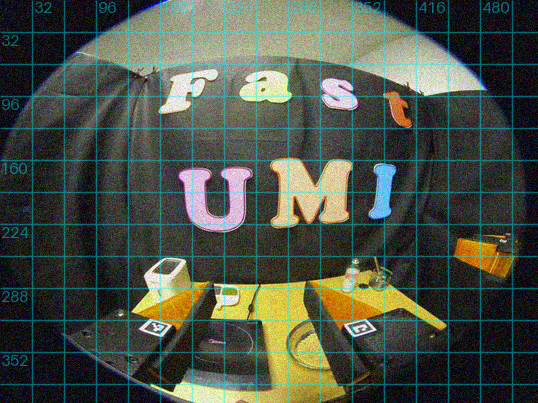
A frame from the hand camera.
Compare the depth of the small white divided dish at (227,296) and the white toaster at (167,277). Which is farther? The small white divided dish.
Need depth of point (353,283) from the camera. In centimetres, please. About 62.0 cm.
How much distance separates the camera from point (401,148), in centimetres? About 67.6 cm.
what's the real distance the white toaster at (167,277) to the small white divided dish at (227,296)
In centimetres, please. About 25.8 cm.
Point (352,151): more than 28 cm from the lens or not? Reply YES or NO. YES.
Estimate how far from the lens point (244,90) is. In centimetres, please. About 63.9 cm.
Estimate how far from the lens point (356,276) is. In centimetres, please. About 61.4 cm.
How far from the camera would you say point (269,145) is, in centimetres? About 66.1 cm.
